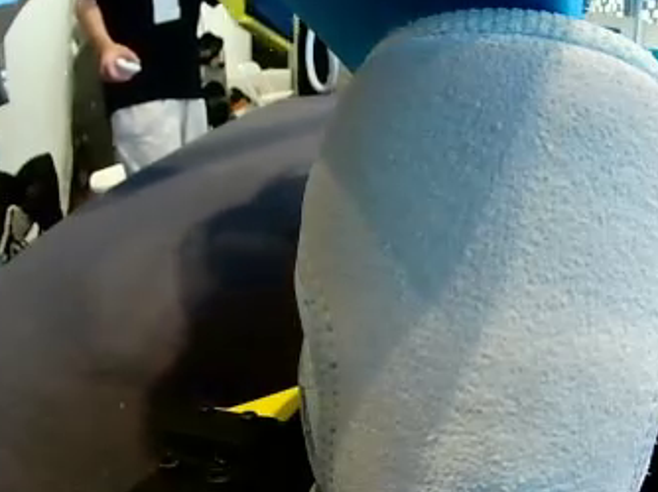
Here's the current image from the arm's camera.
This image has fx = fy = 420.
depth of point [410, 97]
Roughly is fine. Its depth is about 0.06 metres.
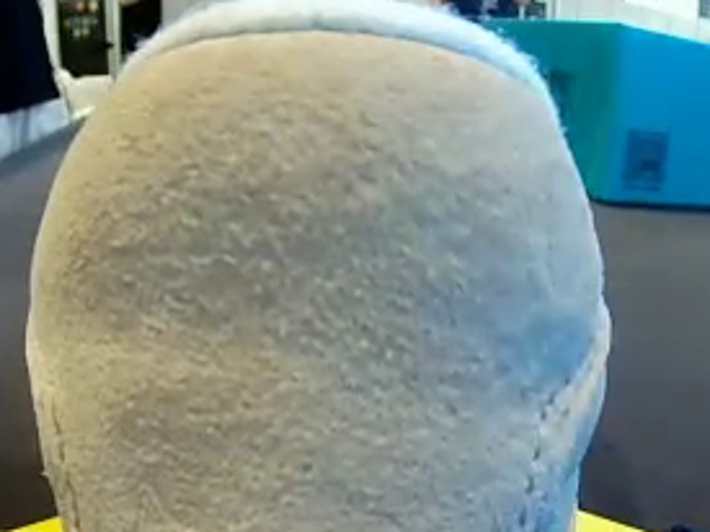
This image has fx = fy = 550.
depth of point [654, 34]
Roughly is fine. Its depth is about 0.33 metres.
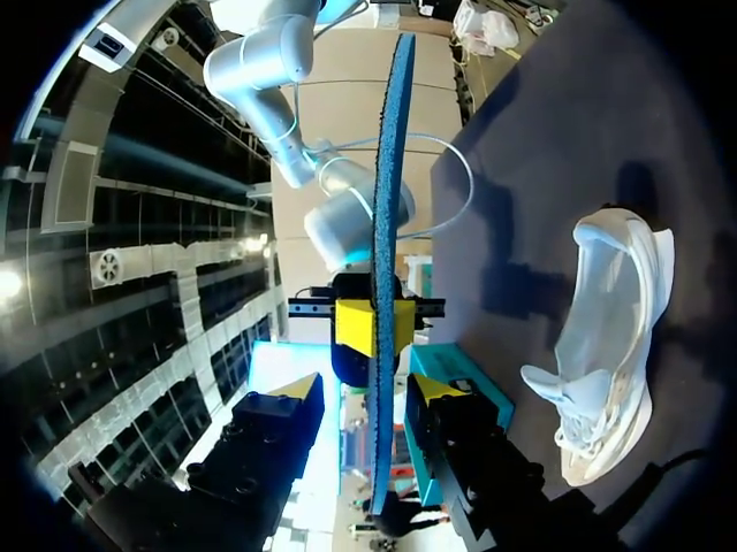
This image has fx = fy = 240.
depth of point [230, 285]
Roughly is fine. Its depth is about 6.29 metres.
